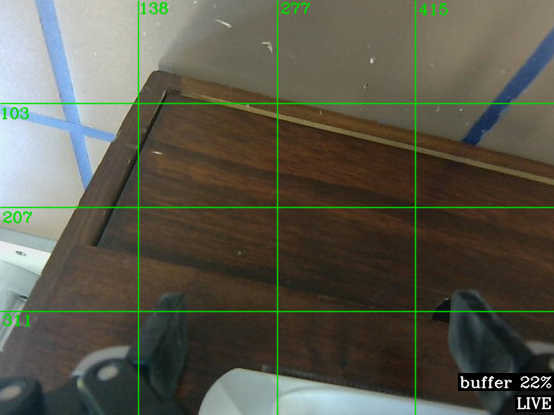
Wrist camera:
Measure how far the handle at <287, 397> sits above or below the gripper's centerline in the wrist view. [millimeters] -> Move 27 mm down.
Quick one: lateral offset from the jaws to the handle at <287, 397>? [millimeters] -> Should be 10 mm left.
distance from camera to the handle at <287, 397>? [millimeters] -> Approximately 144 mm.
